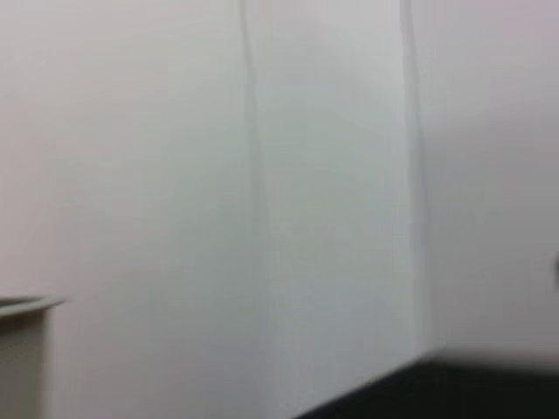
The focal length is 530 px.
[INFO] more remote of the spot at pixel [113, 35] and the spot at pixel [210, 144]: The spot at pixel [210, 144]
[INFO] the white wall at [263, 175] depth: 25.0 inches
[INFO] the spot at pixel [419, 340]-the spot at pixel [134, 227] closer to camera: The spot at pixel [134, 227]
